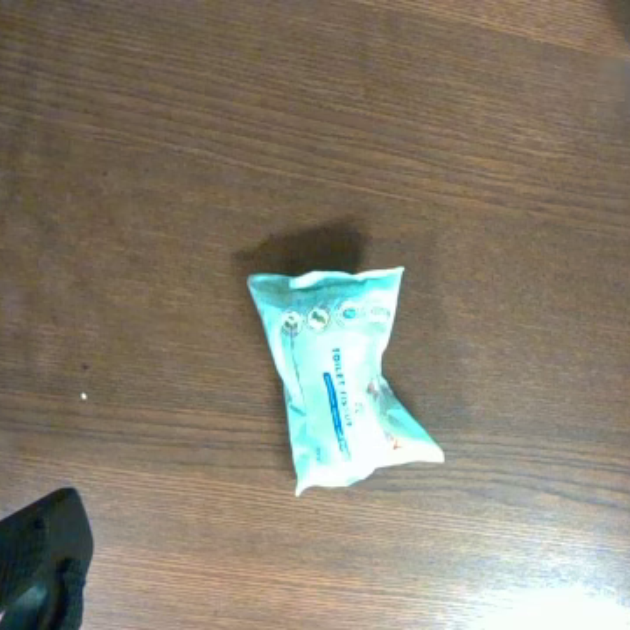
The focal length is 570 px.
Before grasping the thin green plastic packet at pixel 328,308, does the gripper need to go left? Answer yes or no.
Yes.
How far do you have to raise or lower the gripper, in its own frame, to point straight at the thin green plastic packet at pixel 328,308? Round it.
Go 5cm down.
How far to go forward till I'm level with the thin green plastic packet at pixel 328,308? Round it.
I'd say 19cm.
